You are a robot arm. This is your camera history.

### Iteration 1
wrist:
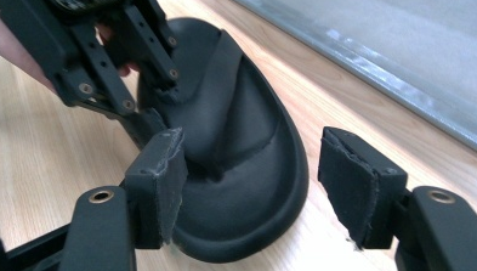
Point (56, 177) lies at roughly 24.0 centimeters from the camera.

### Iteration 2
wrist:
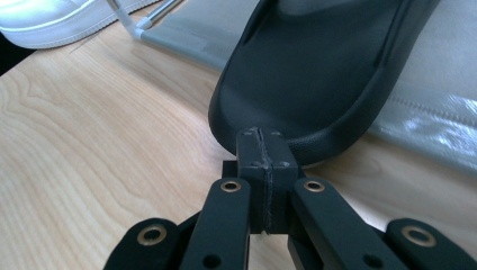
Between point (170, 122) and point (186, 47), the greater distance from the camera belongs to point (186, 47).
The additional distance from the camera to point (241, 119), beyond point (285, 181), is 4.1 centimeters.
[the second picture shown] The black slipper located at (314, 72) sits 12.3 centimeters from the camera.
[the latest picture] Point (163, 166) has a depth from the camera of 16.6 centimeters.
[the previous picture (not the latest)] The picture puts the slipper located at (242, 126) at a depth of 19.5 centimeters.
